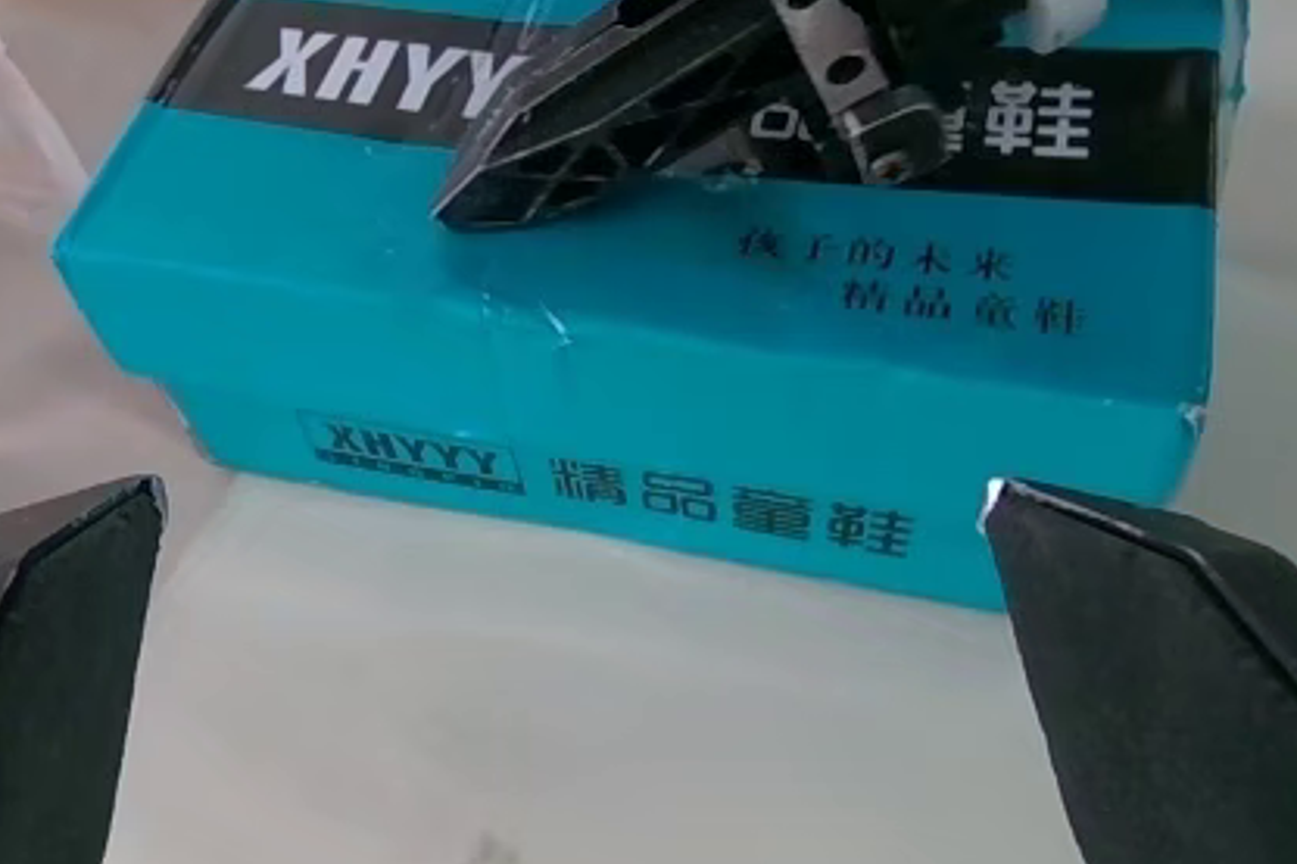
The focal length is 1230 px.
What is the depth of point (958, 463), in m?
0.219
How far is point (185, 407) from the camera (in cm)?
30.2
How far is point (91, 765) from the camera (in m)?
0.084
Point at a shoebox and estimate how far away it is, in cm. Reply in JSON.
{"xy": [419, 207], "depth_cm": 24.7}
